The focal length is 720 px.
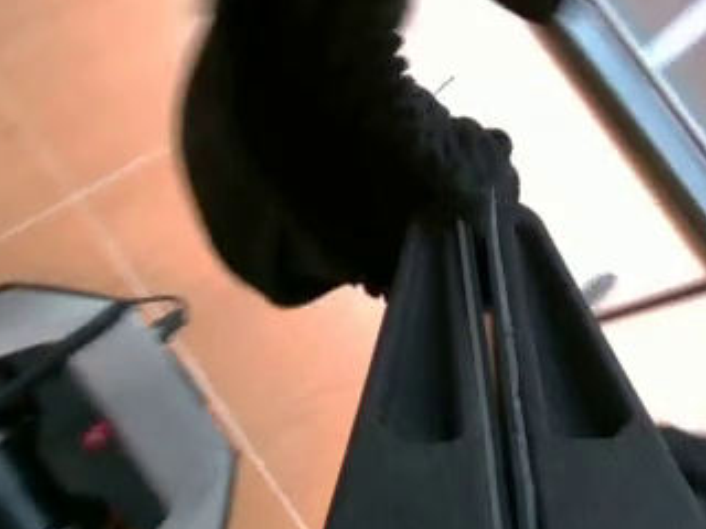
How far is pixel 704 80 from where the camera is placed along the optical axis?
1309 millimetres

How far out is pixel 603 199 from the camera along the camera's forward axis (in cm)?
138.3

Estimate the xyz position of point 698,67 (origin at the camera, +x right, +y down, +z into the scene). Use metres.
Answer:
(0.664, -0.381, 1.307)

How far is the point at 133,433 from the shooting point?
0.93m

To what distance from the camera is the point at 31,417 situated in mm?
942

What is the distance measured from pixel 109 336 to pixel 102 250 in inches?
12.30

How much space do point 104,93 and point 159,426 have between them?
2.067ft

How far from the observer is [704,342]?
1.36m

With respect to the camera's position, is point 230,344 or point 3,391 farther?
point 230,344

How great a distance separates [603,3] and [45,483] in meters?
1.30

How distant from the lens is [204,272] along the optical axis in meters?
1.24

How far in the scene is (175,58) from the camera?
4.285 feet

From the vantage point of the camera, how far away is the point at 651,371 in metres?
1.33

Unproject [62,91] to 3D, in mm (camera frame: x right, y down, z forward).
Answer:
(-493, -297, 1258)

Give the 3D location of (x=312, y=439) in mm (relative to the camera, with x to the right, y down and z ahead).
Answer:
(-65, 291, 1206)

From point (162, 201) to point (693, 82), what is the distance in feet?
3.36

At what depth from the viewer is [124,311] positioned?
3.121 feet

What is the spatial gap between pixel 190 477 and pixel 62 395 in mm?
189

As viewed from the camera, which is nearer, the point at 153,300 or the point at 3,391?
the point at 3,391

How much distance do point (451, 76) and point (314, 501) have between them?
821 millimetres
